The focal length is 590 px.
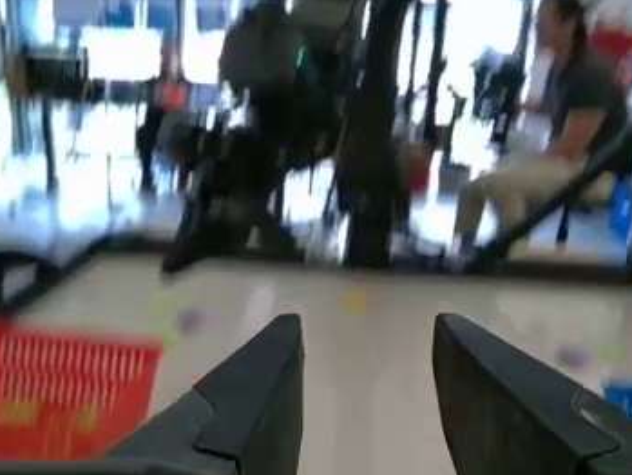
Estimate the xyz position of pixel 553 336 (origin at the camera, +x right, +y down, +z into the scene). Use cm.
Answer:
(24.6, 10.3, 60.7)

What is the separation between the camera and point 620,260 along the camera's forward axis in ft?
2.573

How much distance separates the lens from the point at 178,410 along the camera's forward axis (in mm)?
69

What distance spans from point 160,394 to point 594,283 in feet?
1.885

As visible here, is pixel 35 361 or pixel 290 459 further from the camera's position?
pixel 35 361

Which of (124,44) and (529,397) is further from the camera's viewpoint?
(124,44)

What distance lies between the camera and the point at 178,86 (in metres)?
3.412

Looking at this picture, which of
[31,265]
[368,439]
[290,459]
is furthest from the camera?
[31,265]

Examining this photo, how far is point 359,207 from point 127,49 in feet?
9.954

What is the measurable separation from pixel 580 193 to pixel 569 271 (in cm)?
10.4

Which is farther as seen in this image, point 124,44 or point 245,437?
point 124,44

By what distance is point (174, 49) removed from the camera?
336.2 cm

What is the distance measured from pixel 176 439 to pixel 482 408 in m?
0.043

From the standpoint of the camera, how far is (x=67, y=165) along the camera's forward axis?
346.0 centimetres

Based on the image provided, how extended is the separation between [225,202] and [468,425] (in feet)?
1.402

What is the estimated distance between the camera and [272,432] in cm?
7.3

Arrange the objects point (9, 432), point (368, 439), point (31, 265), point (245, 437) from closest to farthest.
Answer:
point (245, 437) < point (9, 432) < point (368, 439) < point (31, 265)

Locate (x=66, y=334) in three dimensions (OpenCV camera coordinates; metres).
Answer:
(-0.184, 0.071, 0.429)

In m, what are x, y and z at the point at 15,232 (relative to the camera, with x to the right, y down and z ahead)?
(-1.450, -0.021, 2.802)

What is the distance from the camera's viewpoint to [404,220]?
75.8 centimetres

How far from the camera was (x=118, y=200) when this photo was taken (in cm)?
347.9

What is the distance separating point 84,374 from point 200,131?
208mm

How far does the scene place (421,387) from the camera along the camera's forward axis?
495 millimetres
